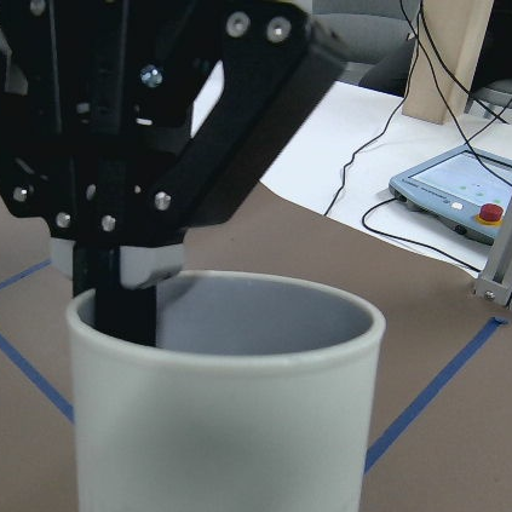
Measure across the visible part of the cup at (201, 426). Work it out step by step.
Actual span ~ 8.0 cm
Opposite edges: (75, 426), (368, 426)
Apparent span = 368 - 75 = 293 px
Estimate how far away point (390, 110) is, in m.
1.202
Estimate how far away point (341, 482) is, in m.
0.146
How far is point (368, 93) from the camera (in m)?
1.285
